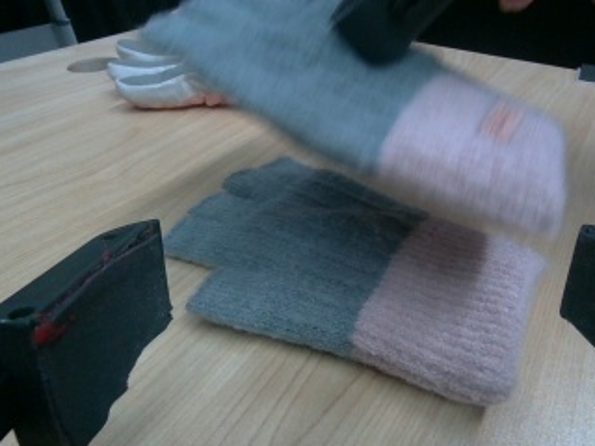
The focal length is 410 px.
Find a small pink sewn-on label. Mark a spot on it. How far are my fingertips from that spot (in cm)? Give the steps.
Where the fingertips would meet: pixel (361, 250), depth: about 11.4 cm
Small pink sewn-on label: pixel (501, 123), depth: about 13.5 cm
Forward = object depth - fingertip depth = 13.5 - 11.4 = 2.1 cm
Right of the fingertips: about 4.9 cm
Down from the fingertips: about -4.1 cm
Distance = sqrt(forward^2 + right^2 + down^2) = sqrt(2.1^2 + 4.9^2 + (-4.1)^2) = 6.7 cm
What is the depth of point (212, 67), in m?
0.139
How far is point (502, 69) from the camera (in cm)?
39.0
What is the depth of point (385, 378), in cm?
14.1
